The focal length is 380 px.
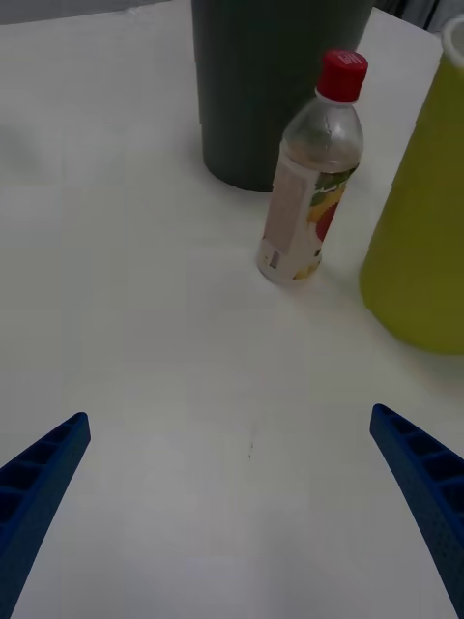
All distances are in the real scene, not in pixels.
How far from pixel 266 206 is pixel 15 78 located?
491 mm

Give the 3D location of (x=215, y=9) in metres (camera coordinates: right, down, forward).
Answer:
(-0.012, -0.281, 0.347)

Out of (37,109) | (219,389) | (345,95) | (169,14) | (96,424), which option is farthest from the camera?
(169,14)

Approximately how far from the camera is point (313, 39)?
1.136 ft

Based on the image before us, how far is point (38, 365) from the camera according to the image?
0.32 metres

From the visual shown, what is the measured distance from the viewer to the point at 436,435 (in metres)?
0.33

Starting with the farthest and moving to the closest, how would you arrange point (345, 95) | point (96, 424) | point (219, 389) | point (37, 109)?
1. point (37, 109)
2. point (219, 389)
3. point (96, 424)
4. point (345, 95)

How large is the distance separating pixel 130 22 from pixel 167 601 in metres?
1.00

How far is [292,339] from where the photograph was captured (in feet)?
1.21

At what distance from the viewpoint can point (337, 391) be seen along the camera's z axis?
13.40 inches

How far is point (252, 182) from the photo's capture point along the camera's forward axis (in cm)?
49.1

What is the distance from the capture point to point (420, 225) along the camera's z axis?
296mm

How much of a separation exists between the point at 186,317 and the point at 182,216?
5.96 inches

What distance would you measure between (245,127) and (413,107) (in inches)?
16.70

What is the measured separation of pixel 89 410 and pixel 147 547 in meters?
0.11

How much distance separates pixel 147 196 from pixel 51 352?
23.6 centimetres

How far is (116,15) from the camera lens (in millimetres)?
824

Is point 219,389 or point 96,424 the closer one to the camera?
point 96,424

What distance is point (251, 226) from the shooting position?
0.46 metres

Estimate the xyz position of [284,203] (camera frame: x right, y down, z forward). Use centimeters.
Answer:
(5.0, -9.5, 33.2)

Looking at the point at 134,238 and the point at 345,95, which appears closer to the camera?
the point at 345,95

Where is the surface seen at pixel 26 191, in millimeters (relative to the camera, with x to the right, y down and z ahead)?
(-243, -147, 455)

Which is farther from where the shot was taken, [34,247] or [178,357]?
[34,247]
